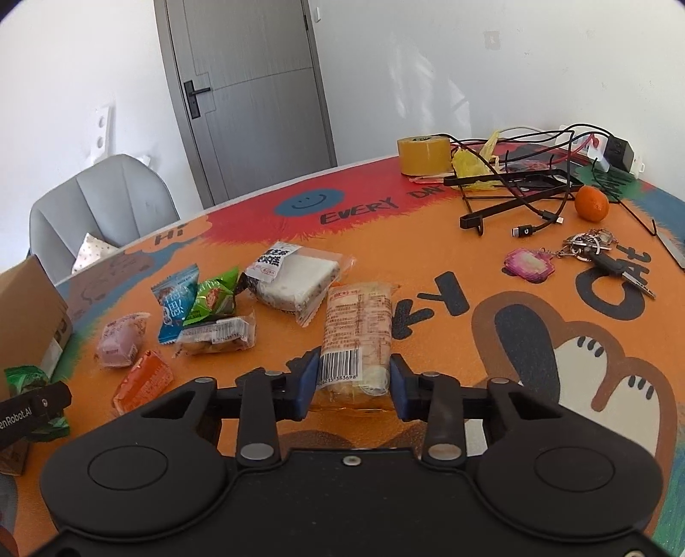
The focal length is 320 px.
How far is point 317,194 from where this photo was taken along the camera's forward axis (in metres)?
0.44

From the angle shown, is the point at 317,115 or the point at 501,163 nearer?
the point at 501,163

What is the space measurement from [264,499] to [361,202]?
368 millimetres

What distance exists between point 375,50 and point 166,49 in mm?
1163

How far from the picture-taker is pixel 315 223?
35.7 cm

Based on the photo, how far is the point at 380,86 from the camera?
1127 mm

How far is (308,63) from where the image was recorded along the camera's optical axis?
1552 millimetres

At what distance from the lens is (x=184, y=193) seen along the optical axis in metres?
1.64

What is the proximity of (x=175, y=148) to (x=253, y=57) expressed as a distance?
678 mm

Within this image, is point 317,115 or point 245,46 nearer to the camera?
point 245,46

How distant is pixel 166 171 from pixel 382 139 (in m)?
1.21

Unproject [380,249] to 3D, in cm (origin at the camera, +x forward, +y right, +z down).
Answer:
(28.7, 2.6, -3.0)

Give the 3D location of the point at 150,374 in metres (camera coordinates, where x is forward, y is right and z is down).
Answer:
(0.173, -0.132, 0.060)

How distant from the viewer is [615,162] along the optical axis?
1.217ft

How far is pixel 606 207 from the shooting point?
0.26 metres

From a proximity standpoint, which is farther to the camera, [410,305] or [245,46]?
[245,46]

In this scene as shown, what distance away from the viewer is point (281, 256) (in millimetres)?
235
